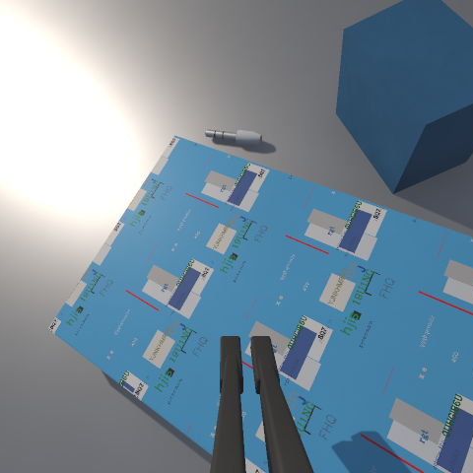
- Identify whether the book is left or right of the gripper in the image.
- Right
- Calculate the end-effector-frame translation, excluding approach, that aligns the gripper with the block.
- 0.094 m right, then 0.116 m up
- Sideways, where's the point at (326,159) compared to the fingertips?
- 0.070 m right
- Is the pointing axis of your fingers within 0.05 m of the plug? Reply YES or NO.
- NO
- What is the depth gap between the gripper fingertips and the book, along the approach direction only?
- 0.032 m
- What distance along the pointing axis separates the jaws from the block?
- 0.055 m
